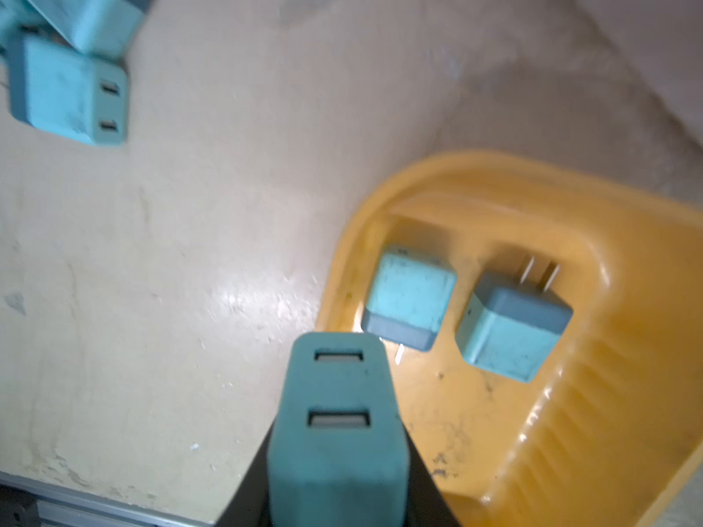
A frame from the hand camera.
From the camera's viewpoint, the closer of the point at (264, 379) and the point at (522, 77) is the point at (522, 77).
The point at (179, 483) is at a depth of 25.4 centimeters.
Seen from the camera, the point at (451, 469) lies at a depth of 22.1 centimeters.
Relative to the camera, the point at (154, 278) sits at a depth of 19.8 centimeters.
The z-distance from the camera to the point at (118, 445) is 24.7 centimeters.
